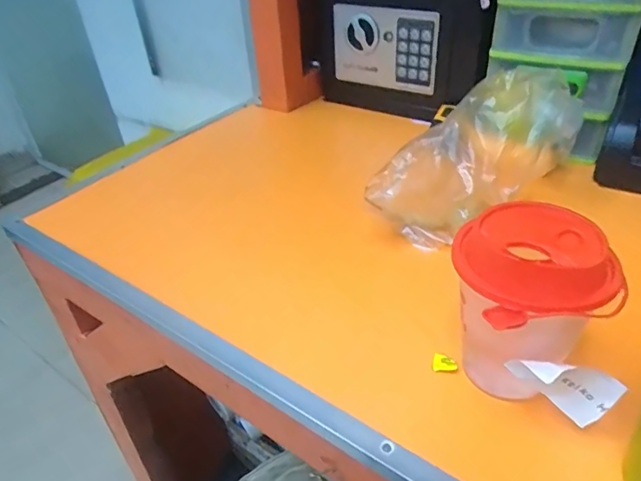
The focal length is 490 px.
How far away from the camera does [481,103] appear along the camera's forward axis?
16.56 inches

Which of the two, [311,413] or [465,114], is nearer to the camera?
[311,413]

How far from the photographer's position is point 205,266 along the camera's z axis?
99.1 cm

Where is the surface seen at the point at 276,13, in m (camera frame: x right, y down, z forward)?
(-0.058, -0.300, 0.641)

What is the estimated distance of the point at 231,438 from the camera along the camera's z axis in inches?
34.61

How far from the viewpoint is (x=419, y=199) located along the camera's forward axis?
42.0 cm

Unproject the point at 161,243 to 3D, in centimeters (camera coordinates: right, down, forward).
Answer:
(-29.5, 0.6, 89.8)

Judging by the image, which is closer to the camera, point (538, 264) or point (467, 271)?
point (538, 264)

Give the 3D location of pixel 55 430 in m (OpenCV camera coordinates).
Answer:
(-0.836, 0.598, 1.529)

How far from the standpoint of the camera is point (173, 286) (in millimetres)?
1010

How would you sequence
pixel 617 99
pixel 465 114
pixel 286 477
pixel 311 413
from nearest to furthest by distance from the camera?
pixel 311 413, pixel 465 114, pixel 617 99, pixel 286 477

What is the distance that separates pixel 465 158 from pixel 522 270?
19.5cm

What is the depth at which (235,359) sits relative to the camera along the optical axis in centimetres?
35.1

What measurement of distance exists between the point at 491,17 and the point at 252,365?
0.443 metres

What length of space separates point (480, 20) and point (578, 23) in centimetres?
9.8

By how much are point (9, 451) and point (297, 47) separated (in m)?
1.601

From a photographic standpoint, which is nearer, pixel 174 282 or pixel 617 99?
pixel 617 99

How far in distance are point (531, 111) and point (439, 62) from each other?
0.753ft

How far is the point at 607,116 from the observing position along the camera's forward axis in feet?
1.690

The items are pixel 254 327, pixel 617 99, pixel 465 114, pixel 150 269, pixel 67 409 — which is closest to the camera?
pixel 465 114

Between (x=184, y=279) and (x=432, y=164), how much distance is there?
2.353ft

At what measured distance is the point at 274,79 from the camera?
69.0 cm

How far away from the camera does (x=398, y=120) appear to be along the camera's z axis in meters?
0.661
